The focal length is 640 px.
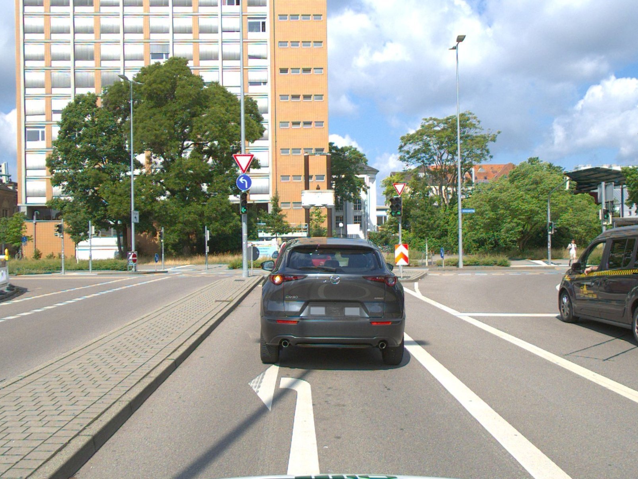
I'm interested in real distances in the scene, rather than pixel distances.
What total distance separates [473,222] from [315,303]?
5197 cm

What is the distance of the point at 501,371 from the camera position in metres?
7.71

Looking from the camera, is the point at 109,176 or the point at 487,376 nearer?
the point at 487,376

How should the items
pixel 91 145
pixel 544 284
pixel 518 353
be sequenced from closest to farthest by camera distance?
1. pixel 518 353
2. pixel 544 284
3. pixel 91 145

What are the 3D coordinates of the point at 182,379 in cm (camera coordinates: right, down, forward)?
(-149, 145, 700)

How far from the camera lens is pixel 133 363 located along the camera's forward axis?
7.33 m

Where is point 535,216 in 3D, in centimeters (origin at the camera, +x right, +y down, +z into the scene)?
(1760, -174, 5260)

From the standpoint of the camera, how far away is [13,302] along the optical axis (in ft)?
57.4

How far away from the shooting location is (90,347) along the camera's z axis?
27.3 feet

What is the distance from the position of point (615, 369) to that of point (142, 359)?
18.5ft

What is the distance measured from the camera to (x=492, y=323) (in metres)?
12.3

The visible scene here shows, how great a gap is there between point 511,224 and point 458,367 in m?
47.9

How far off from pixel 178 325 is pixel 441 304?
7641mm

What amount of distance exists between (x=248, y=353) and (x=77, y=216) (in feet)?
174

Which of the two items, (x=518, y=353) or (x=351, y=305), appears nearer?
(x=351, y=305)

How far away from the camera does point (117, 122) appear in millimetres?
62033

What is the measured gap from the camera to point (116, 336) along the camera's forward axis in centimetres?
933

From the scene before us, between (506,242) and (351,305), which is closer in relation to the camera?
(351,305)

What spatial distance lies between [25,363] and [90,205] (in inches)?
2264

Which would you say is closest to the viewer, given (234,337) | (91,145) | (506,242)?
(234,337)

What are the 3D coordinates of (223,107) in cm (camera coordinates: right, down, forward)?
(-984, -1293, 6608)

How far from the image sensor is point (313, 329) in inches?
284

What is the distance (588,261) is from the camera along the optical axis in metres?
12.6
